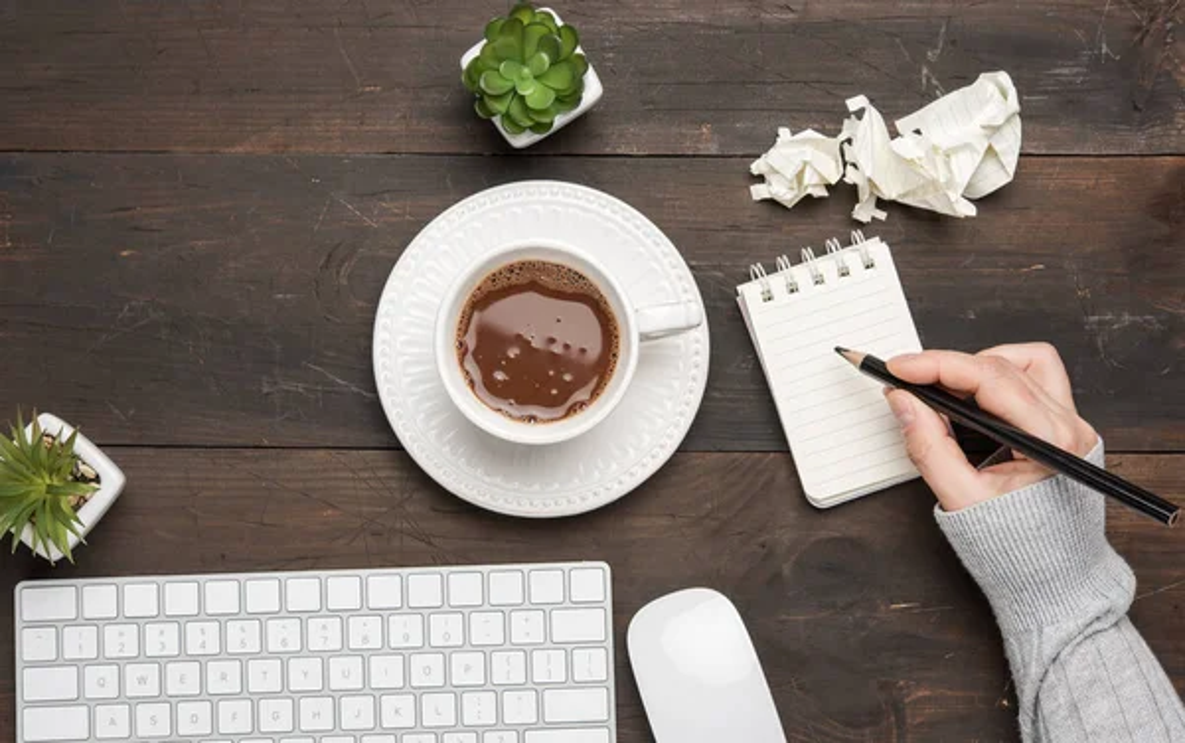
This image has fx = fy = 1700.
distance from camera to the white saucer ... 79.8cm
the spot at x=753, y=473 distance from lens ... 82.6cm
the white ceramic coffee cup distance from viewpoint ... 76.2cm
Distance (the spiral notebook located at x=824, y=380, the white square planter located at x=97, y=498) ... 34.6cm
the black pen depth estimate ... 76.6cm
the white square planter located at x=97, y=498 z-depth ... 78.6cm
the spot at x=170, y=97 depth value ... 82.5cm
